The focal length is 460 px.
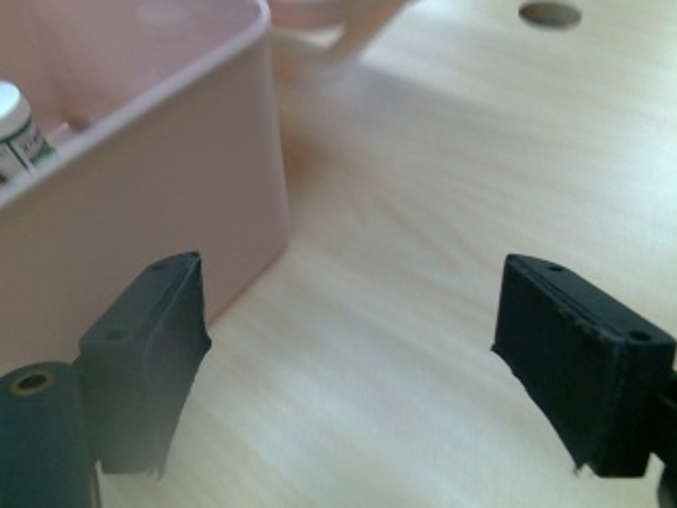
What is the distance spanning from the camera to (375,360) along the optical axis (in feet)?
0.702

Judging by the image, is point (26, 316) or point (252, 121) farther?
point (252, 121)

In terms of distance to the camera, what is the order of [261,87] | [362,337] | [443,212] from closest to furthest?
1. [261,87]
2. [362,337]
3. [443,212]

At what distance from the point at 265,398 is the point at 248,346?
28mm

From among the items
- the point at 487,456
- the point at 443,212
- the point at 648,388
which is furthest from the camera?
the point at 443,212

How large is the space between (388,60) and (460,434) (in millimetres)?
276

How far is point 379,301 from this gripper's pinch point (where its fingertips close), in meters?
0.122

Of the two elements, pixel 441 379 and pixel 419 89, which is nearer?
pixel 441 379

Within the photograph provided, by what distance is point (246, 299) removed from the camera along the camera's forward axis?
0.765ft

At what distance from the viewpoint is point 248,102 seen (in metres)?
0.164

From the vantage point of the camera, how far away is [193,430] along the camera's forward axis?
0.195 meters

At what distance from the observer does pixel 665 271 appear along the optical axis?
0.241 metres

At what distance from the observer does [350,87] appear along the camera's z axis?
0.336m

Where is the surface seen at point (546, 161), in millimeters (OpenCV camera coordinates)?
(126, -56, 288)

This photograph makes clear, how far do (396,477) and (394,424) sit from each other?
0.068 feet

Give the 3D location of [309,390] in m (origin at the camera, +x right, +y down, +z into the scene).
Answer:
(-0.013, 0.061, 0.206)

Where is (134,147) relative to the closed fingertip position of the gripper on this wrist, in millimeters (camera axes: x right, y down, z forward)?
(-62, -40, 18)

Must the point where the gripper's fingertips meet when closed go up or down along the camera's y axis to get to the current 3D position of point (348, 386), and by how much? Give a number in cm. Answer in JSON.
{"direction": "down", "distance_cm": 5.1}

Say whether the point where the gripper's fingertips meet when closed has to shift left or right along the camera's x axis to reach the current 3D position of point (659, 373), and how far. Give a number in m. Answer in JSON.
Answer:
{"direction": "right", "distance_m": 0.045}

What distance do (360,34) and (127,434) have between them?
0.195 meters

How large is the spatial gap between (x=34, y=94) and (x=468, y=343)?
0.315 meters

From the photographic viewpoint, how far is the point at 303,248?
253 mm

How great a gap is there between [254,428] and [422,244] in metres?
0.128

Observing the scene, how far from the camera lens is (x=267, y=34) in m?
0.155

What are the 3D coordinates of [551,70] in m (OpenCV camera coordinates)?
(0.153, -0.132, 0.341)

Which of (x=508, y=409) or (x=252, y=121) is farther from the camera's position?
(x=508, y=409)

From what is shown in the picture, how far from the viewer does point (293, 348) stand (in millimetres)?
218
